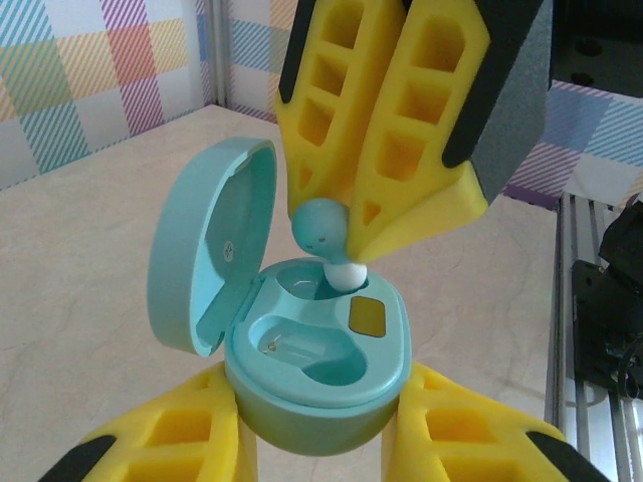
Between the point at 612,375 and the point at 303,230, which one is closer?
the point at 303,230

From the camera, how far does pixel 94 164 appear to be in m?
0.62

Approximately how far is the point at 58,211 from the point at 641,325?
69.9cm

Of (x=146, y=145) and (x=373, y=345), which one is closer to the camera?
(x=373, y=345)

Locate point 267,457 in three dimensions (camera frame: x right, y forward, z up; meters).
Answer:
(-0.037, 0.302, -0.166)

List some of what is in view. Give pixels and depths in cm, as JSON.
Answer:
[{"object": "open light-blue charging case", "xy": [301, 346], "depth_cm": 8.6}, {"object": "tiny rounded pale-blue earbud", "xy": [324, 227], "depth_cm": 9.6}]

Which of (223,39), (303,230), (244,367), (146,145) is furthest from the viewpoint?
(223,39)

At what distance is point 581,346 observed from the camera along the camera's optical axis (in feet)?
1.34

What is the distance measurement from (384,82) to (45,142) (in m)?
0.67

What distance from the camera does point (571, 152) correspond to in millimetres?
655

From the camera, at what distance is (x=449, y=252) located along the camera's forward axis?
0.53m

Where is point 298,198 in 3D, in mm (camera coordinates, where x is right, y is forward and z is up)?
(-5, 107, 12)

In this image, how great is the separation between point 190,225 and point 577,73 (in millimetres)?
122

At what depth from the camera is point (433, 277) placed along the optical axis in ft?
1.59

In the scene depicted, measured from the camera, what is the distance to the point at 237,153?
0.08m

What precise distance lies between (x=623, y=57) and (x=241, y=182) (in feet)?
0.35

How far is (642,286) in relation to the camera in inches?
15.45

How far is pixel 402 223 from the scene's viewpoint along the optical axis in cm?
9.4
